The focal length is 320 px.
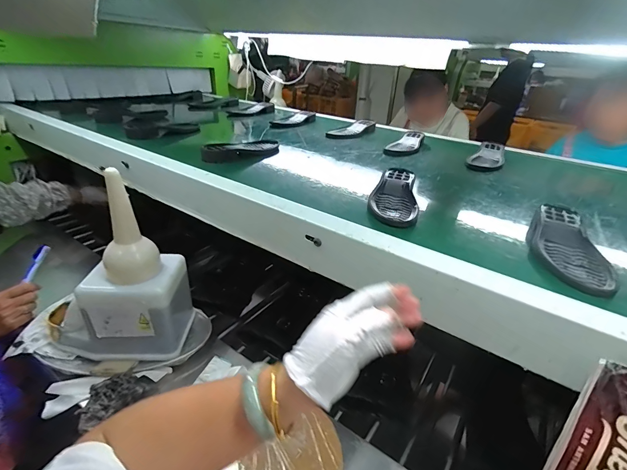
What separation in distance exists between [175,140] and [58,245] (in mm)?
598

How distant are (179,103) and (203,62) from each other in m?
0.356

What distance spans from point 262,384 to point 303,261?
22.3 centimetres

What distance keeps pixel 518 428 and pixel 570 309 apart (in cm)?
33.9

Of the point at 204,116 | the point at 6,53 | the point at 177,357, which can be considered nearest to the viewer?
the point at 177,357

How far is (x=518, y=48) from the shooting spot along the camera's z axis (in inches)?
37.77

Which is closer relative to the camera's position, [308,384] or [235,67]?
[308,384]

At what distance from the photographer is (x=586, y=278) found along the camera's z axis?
375 mm

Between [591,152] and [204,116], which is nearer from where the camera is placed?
[591,152]

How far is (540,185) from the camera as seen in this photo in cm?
68.9

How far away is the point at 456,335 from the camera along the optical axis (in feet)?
1.208

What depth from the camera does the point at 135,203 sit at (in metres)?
0.719

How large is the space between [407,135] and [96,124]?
1.028 meters

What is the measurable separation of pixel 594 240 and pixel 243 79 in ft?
5.700

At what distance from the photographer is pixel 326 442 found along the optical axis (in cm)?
51.2

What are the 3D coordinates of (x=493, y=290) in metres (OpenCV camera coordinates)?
(0.192, 0.059, 0.338)

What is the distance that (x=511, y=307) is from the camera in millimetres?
333

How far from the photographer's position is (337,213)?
50.9 cm

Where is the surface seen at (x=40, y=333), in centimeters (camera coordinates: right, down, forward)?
(-53.4, 19.5, 64.6)

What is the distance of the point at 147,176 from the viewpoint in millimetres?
768

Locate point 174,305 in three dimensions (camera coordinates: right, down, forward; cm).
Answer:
(-28.7, 14.6, 67.6)

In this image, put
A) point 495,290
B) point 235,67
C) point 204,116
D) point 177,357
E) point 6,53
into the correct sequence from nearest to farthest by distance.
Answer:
point 495,290 < point 177,357 < point 6,53 < point 204,116 < point 235,67

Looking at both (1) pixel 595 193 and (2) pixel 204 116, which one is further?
(2) pixel 204 116
